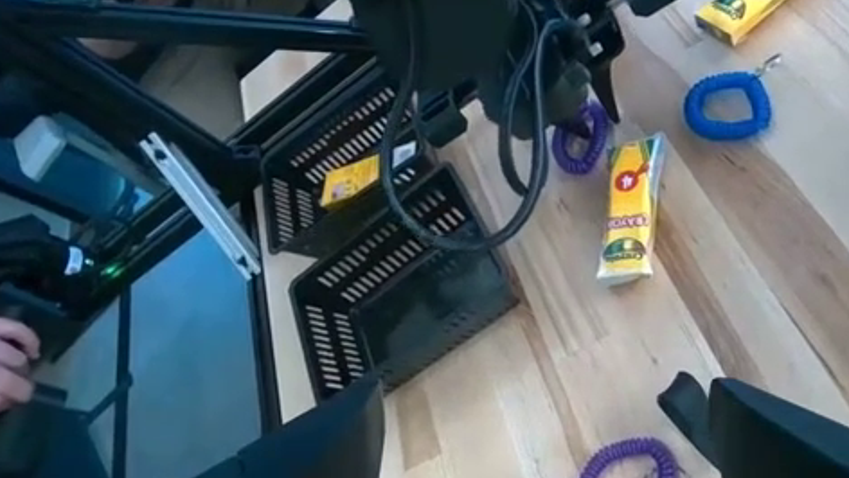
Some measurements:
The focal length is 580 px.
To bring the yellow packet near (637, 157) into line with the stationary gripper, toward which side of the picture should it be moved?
left
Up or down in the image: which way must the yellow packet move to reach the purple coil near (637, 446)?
down
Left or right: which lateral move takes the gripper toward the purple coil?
right
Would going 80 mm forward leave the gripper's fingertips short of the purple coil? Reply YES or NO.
YES
